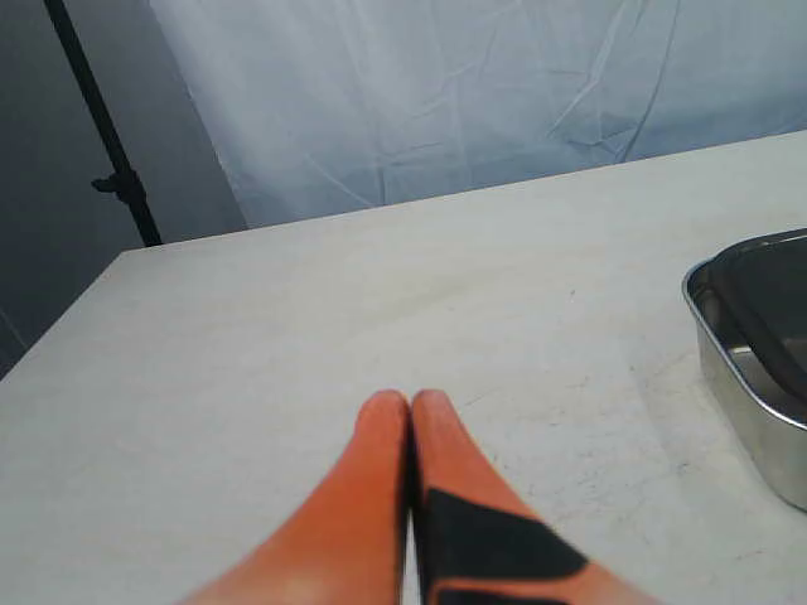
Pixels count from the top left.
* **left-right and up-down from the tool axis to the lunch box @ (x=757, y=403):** Right 157 millimeters, down 81 millimeters.
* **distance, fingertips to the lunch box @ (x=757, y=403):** 225 millimeters.
